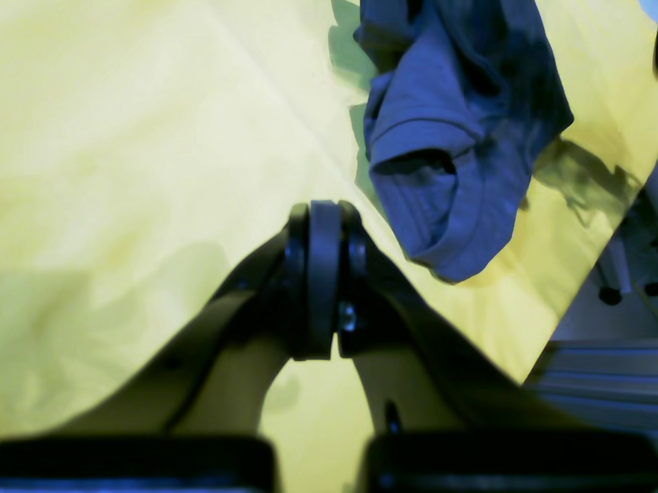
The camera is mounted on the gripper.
Q1. What distance separates point [105, 230] from the camera?
A1. The estimated depth of point [105, 230] from the camera is 18.0 cm.

Q2. How far away does point [44, 247] sit from the point where this was shot?
A2. The z-distance from the camera to point [44, 247] is 16.8 cm.

Q3. What is the distance between the camera and point [91, 71]?
A3. Seen from the camera, point [91, 71] lies at a depth of 19.6 cm.

